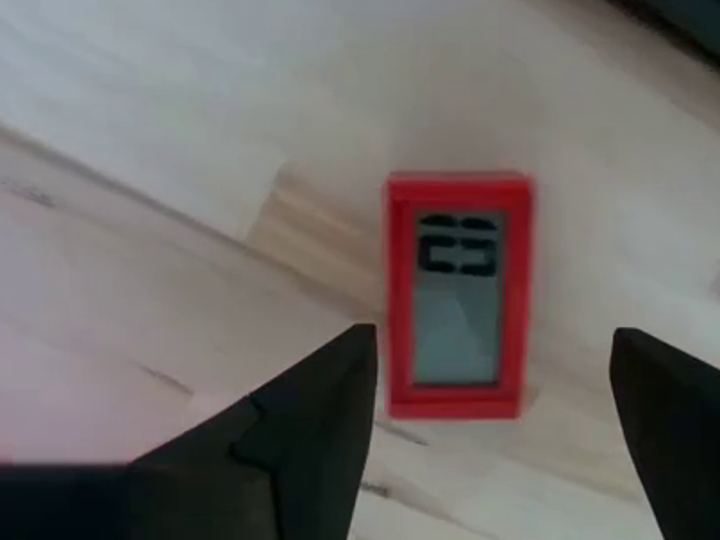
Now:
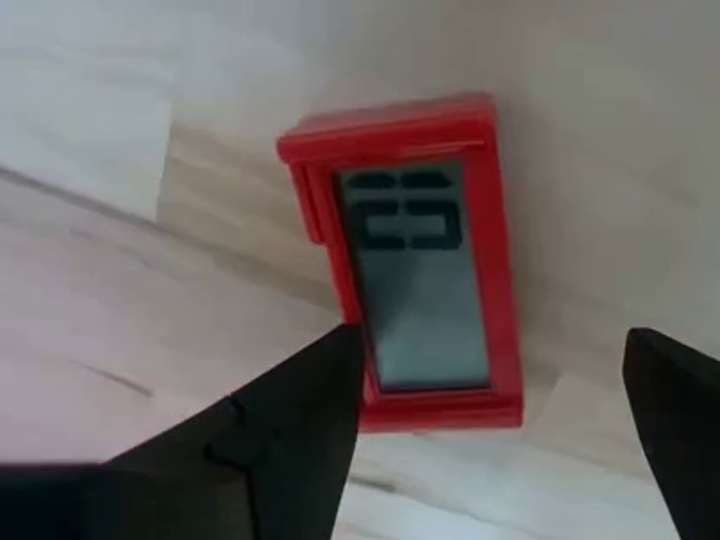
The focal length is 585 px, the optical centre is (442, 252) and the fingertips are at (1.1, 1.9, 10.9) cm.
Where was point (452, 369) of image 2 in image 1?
[470, 372]
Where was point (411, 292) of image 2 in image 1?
[451, 307]
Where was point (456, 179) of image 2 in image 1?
[500, 225]
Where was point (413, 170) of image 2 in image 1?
[471, 216]
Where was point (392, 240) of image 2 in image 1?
[445, 265]
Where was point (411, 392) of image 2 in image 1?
[435, 387]
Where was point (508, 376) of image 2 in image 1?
[512, 377]
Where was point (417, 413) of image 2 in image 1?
[436, 405]
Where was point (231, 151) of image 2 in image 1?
[319, 195]
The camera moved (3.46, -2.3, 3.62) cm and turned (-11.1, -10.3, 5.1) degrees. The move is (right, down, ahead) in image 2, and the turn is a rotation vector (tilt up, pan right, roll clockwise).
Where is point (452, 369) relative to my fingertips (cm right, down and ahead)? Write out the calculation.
Same point in image 1: (470, 372)
Lens distortion: small
Corrected for the turn = (470, 372) rotated by (11.1, 10.3, -5.1) degrees = (582, 251)
Shift in x = 582 − 452 = 130 px
Pixels from centre = 582 − 442 = 140 px
Depth = (focal length × move right − pixels from centre × move ahead) / shift = (585 × 3.46 − 140 × 3.62) / 130 = (2024.1 − 506.8) / 130 = 1517.3 / 130 = 11.7 cm
Right of the camera = (x − centre x) × depth / focal length = (452 − 442) × 11.7 / 585 = 0.2 cm
Down from the camera = (y − centre y) × depth / focal length = (369 − 252) × 11.7 / 585 = 2.3 cm
From the fingertips = (right, down, depth) − fingertips = (0.2, 2.3, 11.7) − (1.1, 1.9, 10.9) = (-0.9, 0.4, 0.8) cm
Would the fingertips close on that exact spot? yes
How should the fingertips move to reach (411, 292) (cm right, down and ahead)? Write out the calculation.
Same point in image 1: (451, 307)
Lens distortion: small
Corrected for the turn = (451, 307) rotated by (11.1, 10.3, -5.1) degrees = (558, 187)
Shift in x = 558 − 411 = 147 px
Pixels from centre = 558 − 442 = 116 px
Depth = (focal length × move right − pixels from centre × move ahead) / shift = (585 × 3.46 − 116 × 3.62) / 147 = (2024.1 − 419.92) / 147 = 1604.18 / 147 = 10.9 cm
Right of the camera = (x − centre x) × depth / focal length = (411 − 442) × 10.9 / 585 = -0.6 cm
Down from the camera = (y − centre y) × depth / focal length = (292 − 252) × 10.9 / 585 = 0.7 cm
From the fingertips = (right, down, depth) − fingertips = (-0.6, 0.7, 10.9) − (1.1, 1.9, 10.9) = (-1.7, -1.2, 0.0) cm
Would the fingertips close on that exact spot? maybe
